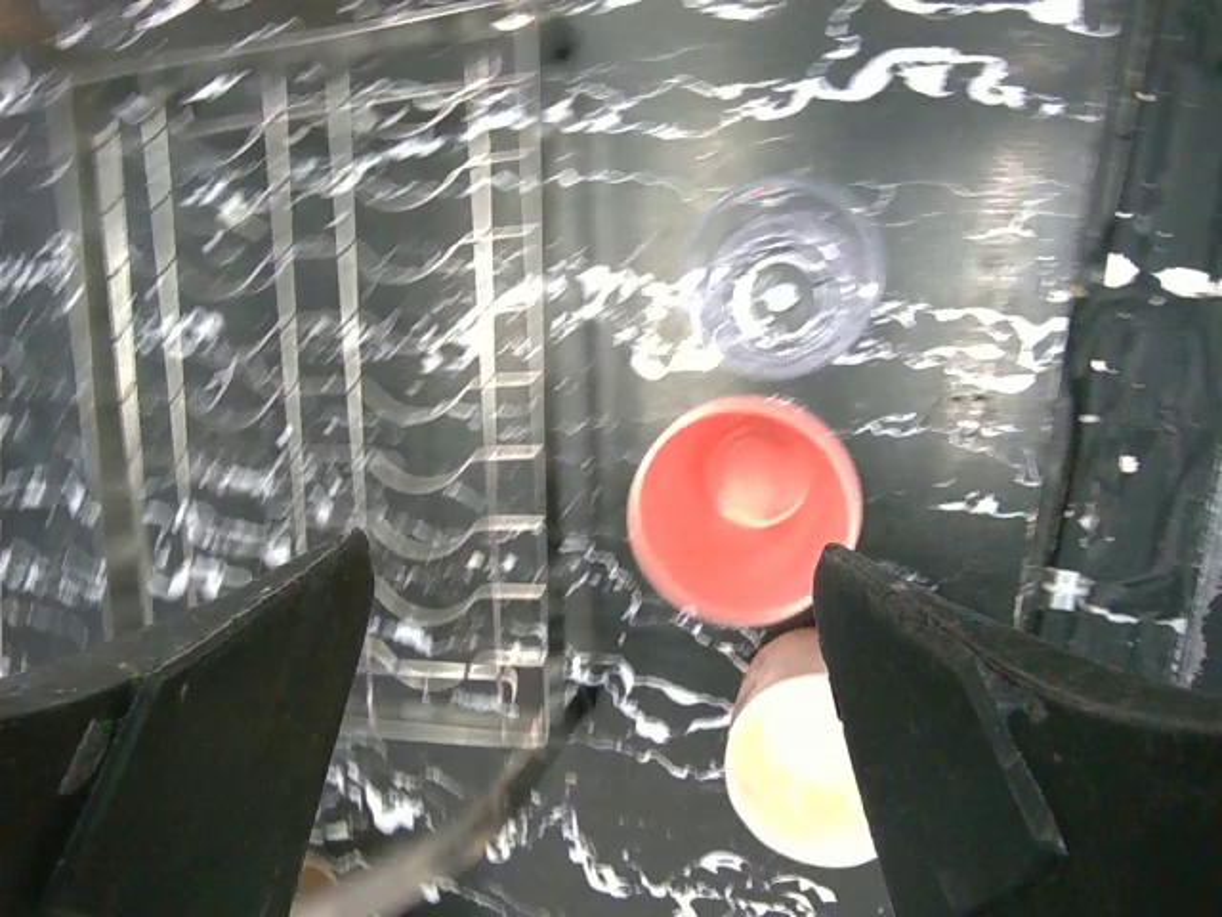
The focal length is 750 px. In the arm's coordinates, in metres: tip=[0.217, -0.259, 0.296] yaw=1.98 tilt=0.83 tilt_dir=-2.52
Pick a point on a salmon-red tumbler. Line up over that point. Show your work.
Salmon-red tumbler: at (749, 486)
Spot straight below the gripper: (711, 466)
Gap right in the picture ≈ 0.020 m
Gap up in the picture ≈ -0.011 m
Picture right, in the arm's axes = (cos(yaw), sin(yaw)) = (cos(1.98), sin(1.98)) = (-0.398, 0.917)
Picture up, in the arm's axes = (-sin(yaw), cos(yaw)) = (-0.917, -0.398)
Move = gap right * picture right + gap up * picture up = 0.020 * (-0.398, 0.917) + (-0.011) * (-0.917, -0.398) = (0.002, 0.023) m
Target = tip + move = (0.217, -0.259) + (0.002, 0.023) = (0.219, -0.236) m
Distance to move = sqrt(0.002^2 + 0.023^2) = 0.023 m
Lined up before the move (within 0.02 m)? 0.023 >= 0.02, so no
